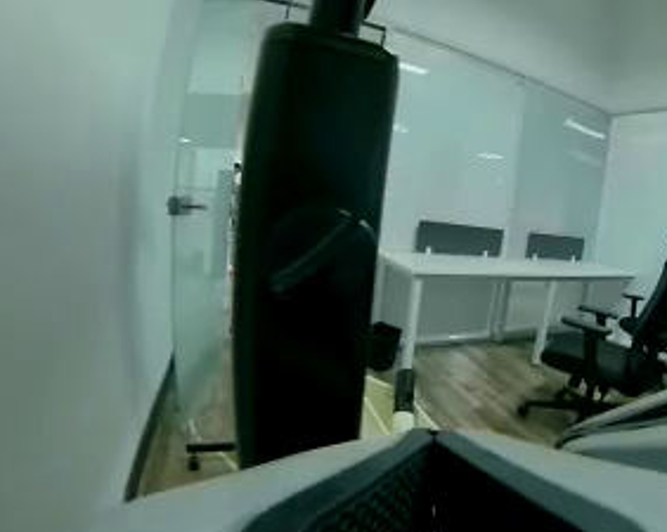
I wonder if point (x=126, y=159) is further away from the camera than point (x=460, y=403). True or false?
false

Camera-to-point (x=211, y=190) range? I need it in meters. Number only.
1.84

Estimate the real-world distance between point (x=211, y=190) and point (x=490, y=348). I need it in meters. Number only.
2.35

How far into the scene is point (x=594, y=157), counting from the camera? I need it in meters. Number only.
2.80

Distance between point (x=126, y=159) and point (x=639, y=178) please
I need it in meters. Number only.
3.82

